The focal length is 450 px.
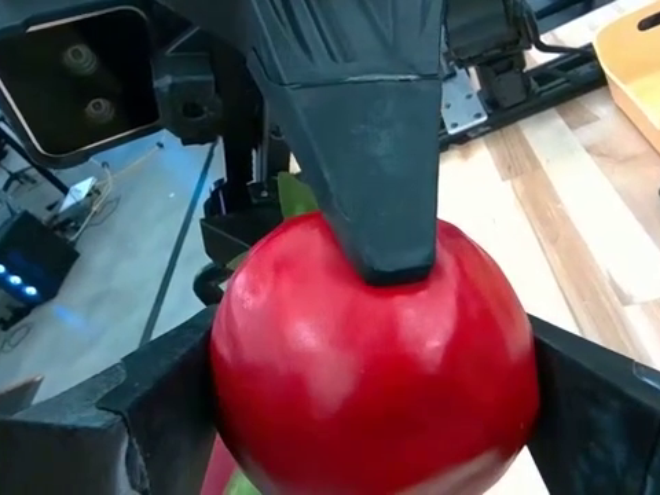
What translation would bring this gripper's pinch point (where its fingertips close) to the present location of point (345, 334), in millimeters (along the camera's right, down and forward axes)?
(-6, -7, -40)

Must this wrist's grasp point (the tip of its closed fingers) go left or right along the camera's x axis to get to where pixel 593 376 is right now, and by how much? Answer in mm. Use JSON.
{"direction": "right", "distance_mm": 34}

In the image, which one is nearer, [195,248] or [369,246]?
[369,246]

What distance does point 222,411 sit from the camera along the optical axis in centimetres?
8.2

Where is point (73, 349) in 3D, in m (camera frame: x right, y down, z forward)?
(-1.363, 0.544, 2.321)

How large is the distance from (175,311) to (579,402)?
2211 millimetres

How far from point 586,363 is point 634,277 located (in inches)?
13.37

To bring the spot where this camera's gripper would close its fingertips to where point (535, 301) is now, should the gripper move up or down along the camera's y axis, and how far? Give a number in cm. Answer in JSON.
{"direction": "down", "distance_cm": 2.6}

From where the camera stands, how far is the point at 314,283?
0.07m

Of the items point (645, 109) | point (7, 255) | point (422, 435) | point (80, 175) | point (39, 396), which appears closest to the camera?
point (422, 435)

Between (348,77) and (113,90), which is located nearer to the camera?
(348,77)

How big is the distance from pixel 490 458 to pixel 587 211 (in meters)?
0.41

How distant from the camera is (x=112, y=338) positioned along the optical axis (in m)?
2.22

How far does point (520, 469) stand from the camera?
0.30 meters

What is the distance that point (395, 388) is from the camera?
0.07 meters

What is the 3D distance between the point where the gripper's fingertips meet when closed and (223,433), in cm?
4.1

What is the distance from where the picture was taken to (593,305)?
35.2 centimetres

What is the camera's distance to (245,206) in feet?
0.55

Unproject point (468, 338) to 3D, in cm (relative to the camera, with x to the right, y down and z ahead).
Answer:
(2.2, 1.5, 7.1)

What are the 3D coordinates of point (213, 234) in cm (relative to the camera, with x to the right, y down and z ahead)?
(-4.3, -0.5, 16.3)

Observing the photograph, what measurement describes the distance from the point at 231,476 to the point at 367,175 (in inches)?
14.83

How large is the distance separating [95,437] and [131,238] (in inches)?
125.17

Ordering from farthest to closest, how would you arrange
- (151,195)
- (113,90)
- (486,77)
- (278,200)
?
1. (151,195)
2. (486,77)
3. (278,200)
4. (113,90)

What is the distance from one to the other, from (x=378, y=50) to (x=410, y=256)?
0.04m

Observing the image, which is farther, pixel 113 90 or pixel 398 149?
pixel 113 90

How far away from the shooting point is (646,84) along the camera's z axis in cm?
47.9

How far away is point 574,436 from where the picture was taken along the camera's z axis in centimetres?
7.7
